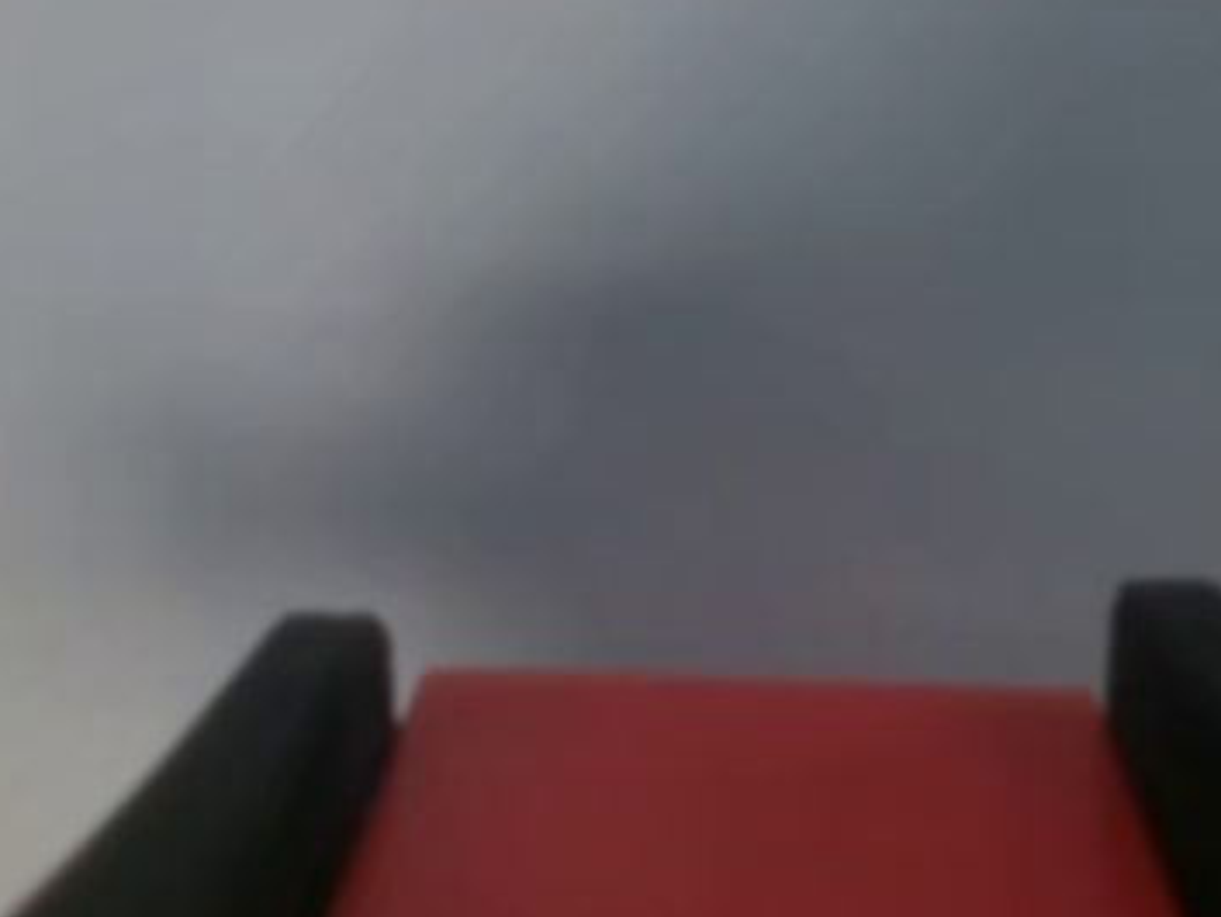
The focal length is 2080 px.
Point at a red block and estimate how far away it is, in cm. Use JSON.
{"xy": [589, 842], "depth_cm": 10.6}
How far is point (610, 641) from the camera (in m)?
0.164
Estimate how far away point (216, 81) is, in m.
0.164
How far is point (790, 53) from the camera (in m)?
0.161
